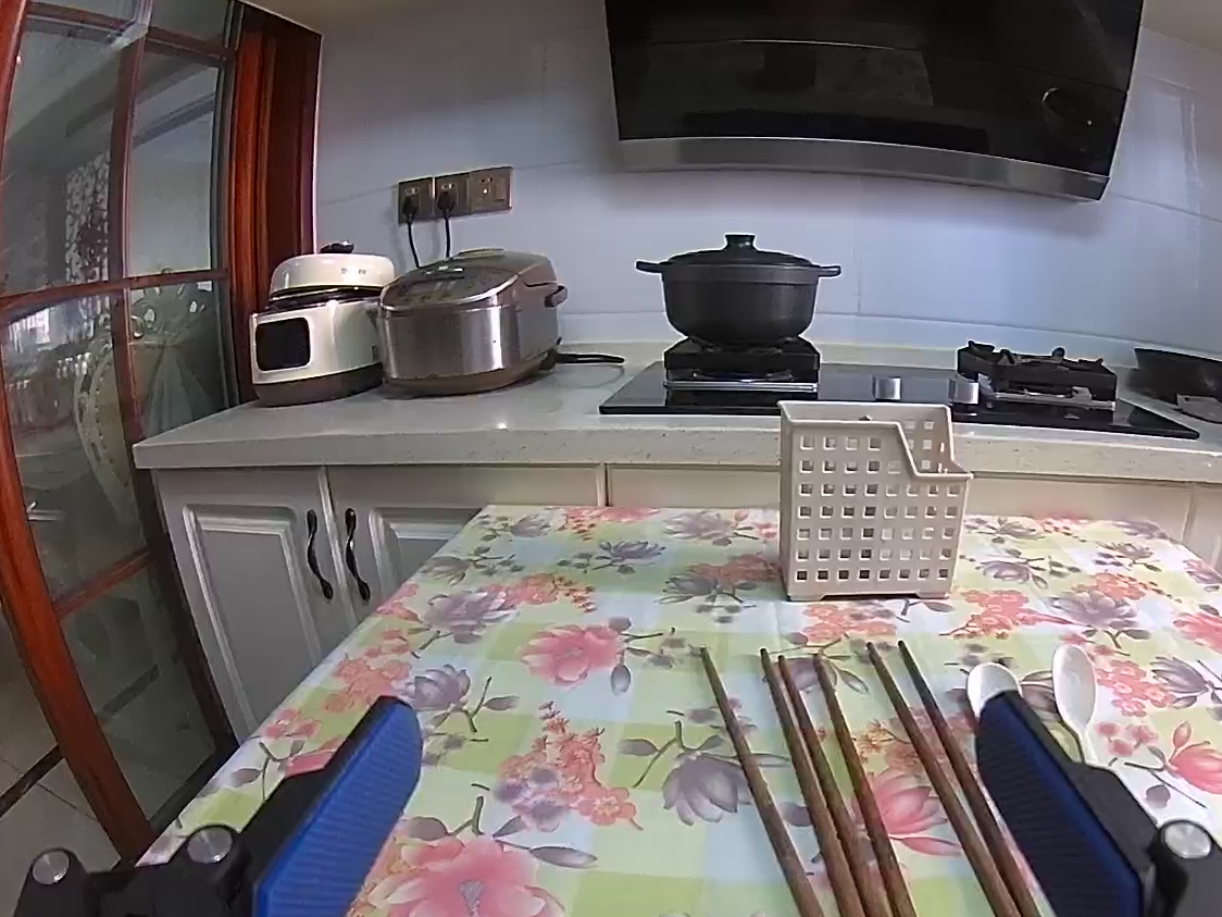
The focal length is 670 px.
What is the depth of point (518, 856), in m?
0.283
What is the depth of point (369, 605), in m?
0.838
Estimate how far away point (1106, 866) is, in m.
0.064
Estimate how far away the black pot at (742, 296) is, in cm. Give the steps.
True size ~ 23.4 cm
Edges: (655, 263), (812, 319)
Size in pixels = sqrt((812 - 655)**2 + (319 - 263)**2) = 167 px
Depth = focal length * true size / size in pixels = 670 * 23.4 / 167 = 93.9 cm
